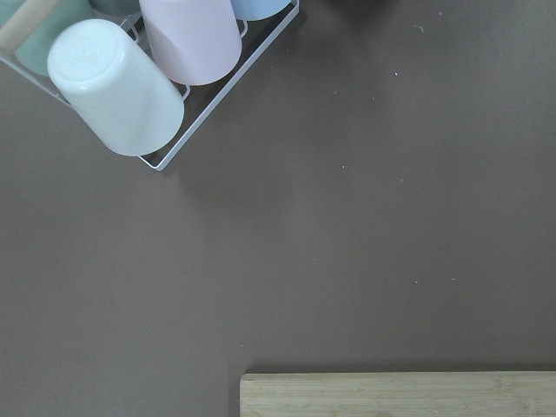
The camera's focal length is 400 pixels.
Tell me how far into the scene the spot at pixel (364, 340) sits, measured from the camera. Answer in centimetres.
39.5 cm
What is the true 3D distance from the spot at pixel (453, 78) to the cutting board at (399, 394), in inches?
12.4 in
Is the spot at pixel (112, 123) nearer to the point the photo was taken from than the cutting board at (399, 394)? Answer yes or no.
yes
